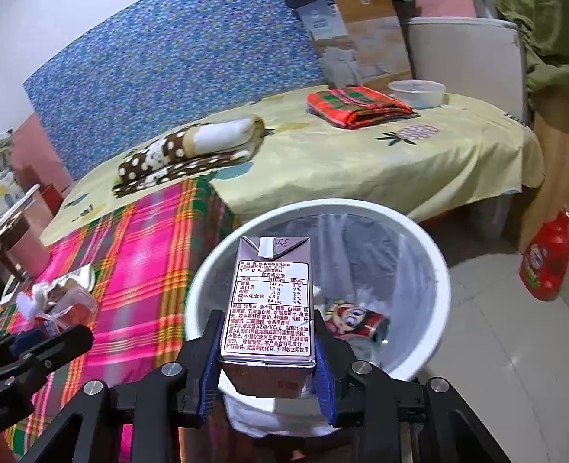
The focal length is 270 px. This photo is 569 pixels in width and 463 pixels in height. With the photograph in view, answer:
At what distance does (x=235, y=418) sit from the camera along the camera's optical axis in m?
0.181

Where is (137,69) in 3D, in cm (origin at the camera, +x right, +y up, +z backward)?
(-74.2, 88.1, -105.9)

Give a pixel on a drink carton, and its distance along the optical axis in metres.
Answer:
[271, 301], 0.106 metres

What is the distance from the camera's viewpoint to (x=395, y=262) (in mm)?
287

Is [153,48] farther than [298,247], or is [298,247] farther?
[153,48]

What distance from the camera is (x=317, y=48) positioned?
3.610ft

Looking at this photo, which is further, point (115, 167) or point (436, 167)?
point (115, 167)

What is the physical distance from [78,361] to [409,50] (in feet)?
4.890

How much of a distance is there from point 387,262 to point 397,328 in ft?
0.261

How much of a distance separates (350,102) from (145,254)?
795mm

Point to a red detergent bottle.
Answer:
(546, 260)

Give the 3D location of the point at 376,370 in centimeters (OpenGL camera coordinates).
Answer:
(3.1, -4.4, -7.5)

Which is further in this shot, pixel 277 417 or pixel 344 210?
pixel 344 210

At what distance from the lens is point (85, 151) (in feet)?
3.980

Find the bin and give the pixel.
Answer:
[438,268]

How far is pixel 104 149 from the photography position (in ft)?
4.100

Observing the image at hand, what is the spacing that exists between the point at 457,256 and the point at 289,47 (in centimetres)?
125.3

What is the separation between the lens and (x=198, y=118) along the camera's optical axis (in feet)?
4.282

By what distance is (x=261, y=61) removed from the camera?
1.193 metres

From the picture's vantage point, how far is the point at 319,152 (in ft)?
2.074
